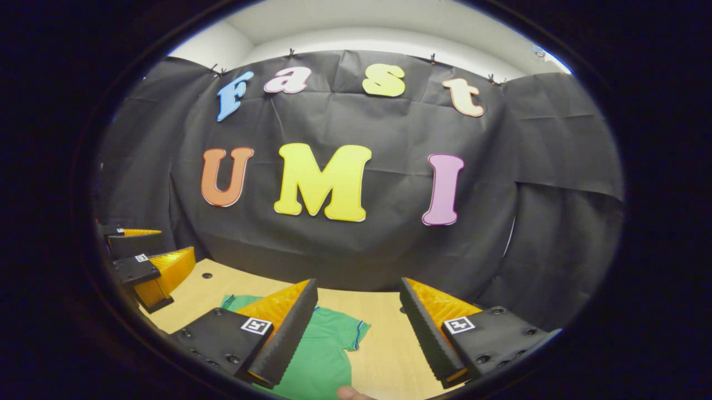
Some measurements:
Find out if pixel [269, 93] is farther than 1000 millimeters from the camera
no

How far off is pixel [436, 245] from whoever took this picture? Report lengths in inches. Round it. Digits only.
25

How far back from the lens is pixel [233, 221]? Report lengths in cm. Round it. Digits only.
66

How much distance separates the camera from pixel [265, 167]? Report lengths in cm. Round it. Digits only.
64

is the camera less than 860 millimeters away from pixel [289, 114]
yes

